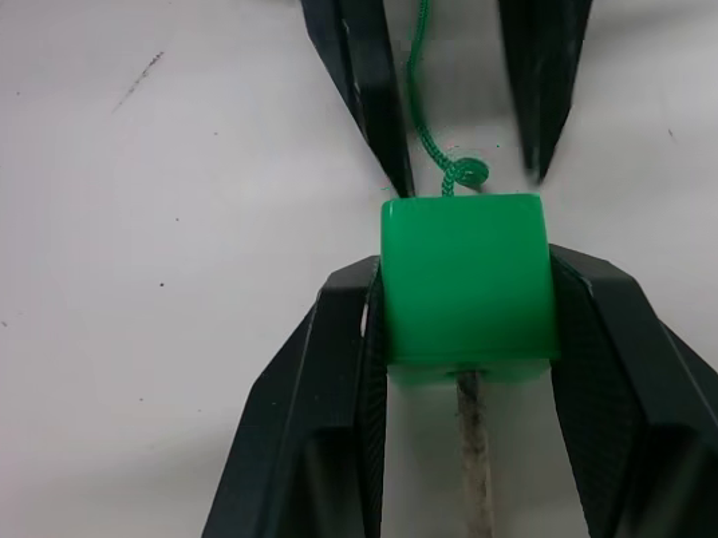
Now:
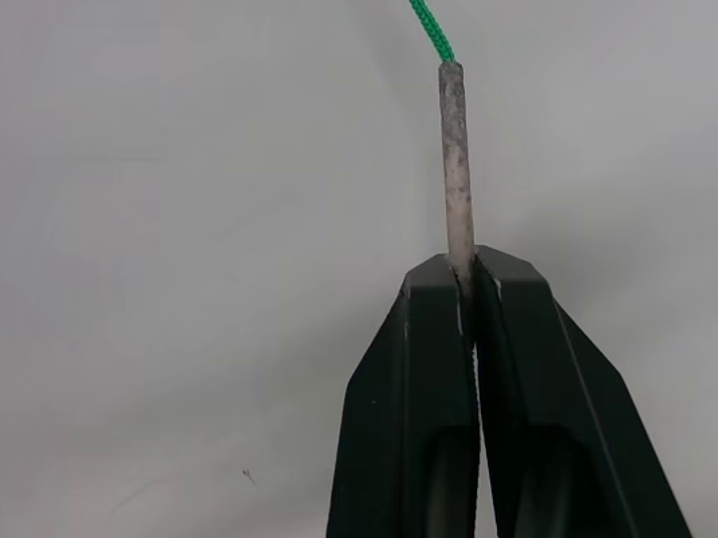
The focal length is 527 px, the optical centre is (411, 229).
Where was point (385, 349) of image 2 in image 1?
on the gripper
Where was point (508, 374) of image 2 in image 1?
on the gripper
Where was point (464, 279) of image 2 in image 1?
on the gripper
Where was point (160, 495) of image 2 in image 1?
out of view
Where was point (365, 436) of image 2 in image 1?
on the gripper
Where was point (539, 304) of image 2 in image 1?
on the gripper
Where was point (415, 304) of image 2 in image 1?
on the gripper
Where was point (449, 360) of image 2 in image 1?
on the gripper
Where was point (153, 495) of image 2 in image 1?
out of view
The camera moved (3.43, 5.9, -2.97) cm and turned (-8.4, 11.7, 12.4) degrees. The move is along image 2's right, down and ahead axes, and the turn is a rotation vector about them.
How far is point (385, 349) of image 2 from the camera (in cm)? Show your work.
Same point in image 1: it moves with the camera, so can't triangulate
Estimated depth ~ 7.0 cm
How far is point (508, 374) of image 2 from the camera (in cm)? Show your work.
Same point in image 1: it moves with the camera, so can't triangulate
Estimated depth ~ 6.5 cm
